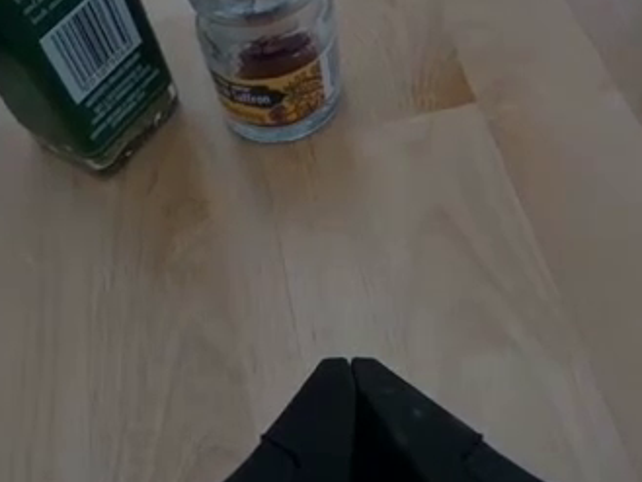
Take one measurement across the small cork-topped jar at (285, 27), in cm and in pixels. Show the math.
Physical size ~ 4.0 cm
Endpoints: (198, 35), (334, 24)
Size in pixels = sqrt((334 - 198)**2 + (35 - 24)**2) = 136 px
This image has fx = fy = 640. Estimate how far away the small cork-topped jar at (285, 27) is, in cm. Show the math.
Distance = focal length * physical size / size in pixels = 640 * 4.0 / 136 = 18.8 cm
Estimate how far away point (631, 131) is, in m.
0.188
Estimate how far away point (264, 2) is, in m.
0.168
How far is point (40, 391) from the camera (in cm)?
17.7
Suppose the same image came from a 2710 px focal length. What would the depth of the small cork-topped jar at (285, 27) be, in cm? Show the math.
Distance = focal length * physical size / size in pixels = 2710 * 4.0 / 136 = 79.7 cm
